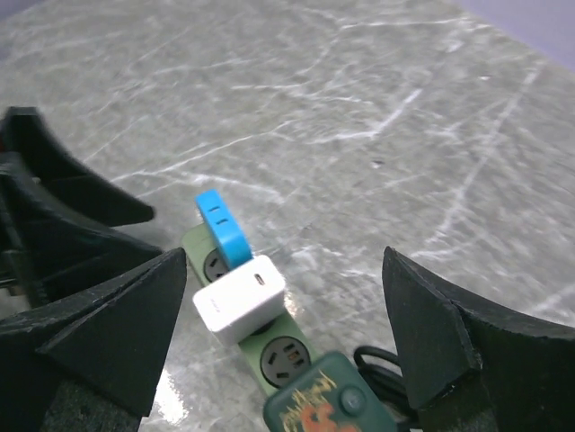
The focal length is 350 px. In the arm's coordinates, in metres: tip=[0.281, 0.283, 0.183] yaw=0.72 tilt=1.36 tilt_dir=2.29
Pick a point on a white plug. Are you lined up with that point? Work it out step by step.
White plug: pixel (240, 301)
Spot straight below the gripper: (290, 321)
Offset right in the image ≈ -0.030 m
Offset up in the image ≈ 0.001 m
Image right, in the arm's axes = (cos(yaw), sin(yaw)) = (cos(0.72), sin(0.72)) = (0.752, 0.659)
Image up, in the arm's axes = (-sin(yaw), cos(yaw)) = (-0.659, 0.752)
Move = offset right * image right + offset up * image up = -0.030 * (0.752, 0.659) + 0.001 * (-0.659, 0.752) = (-0.023, -0.019) m
Goal = tip + move = (0.281, 0.283) + (-0.023, -0.019) = (0.258, 0.264) m
Length of the move = sqrt((-0.023)^2 + (-0.019)^2) = 0.030 m
Lined up (within 0.02 m)? 0.030 >= 0.02, so no
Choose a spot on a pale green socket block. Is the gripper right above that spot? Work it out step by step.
Pale green socket block: pixel (199, 243)
Spot straight below the gripper: (290, 321)
Offset right in the image ≈ -0.079 m
Offset up in the image ≈ 0.066 m
Image right, in the arm's axes = (cos(yaw), sin(yaw)) = (cos(0.72), sin(0.72)) = (0.752, 0.659)
Image up, in the arm's axes = (-sin(yaw), cos(yaw)) = (-0.659, 0.752)
Move = offset right * image right + offset up * image up = -0.079 * (0.752, 0.659) + 0.066 * (-0.659, 0.752) = (-0.103, -0.002) m
Goal = tip + move = (0.281, 0.283) + (-0.103, -0.002) = (0.178, 0.281) m
Length of the move = sqrt((-0.103)^2 + (-0.002)^2) = 0.103 m
Lined up (within 0.02 m)? 0.103 >= 0.02, so no
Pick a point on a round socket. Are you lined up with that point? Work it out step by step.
Round socket: pixel (284, 360)
Spot straight below the gripper: (290, 321)
Offset right in the image ≈ -0.005 m
Offset up in the image ≈ -0.028 m
Image right, in the arm's axes = (cos(yaw), sin(yaw)) = (cos(0.72), sin(0.72)) = (0.752, 0.659)
Image up, in the arm's axes = (-sin(yaw), cos(yaw)) = (-0.659, 0.752)
Move = offset right * image right + offset up * image up = -0.005 * (0.752, 0.659) + (-0.028) * (-0.659, 0.752) = (0.015, -0.024) m
Goal = tip + move = (0.281, 0.283) + (0.015, -0.024) = (0.296, 0.259) m
Length of the move = sqrt(0.015^2 + (-0.024)^2) = 0.028 m
Lined up (within 0.02 m)? 0.028 >= 0.02, so no
